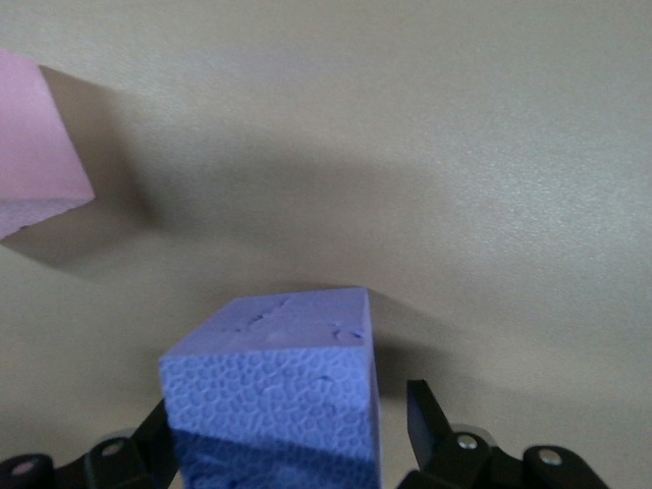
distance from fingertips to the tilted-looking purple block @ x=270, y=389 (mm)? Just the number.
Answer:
58
